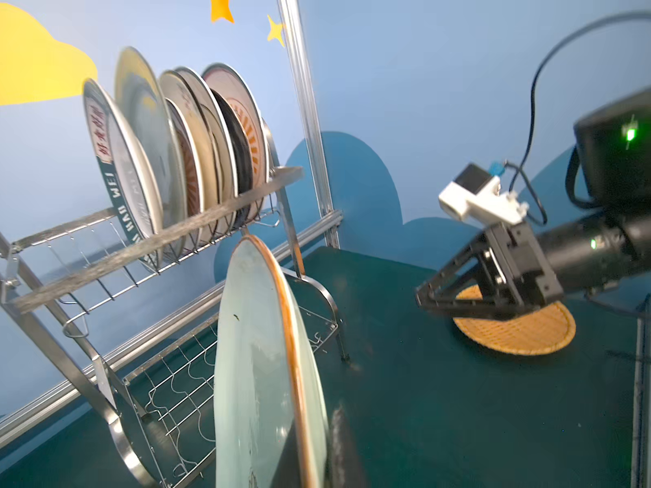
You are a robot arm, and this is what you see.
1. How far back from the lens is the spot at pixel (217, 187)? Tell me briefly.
Looks like 28.6 centimetres.
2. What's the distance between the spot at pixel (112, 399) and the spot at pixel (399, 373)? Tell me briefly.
I get 40.4 centimetres.
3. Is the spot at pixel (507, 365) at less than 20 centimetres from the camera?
no
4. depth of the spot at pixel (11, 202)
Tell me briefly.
It's about 39.6 centimetres away.
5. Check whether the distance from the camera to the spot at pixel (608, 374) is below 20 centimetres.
no
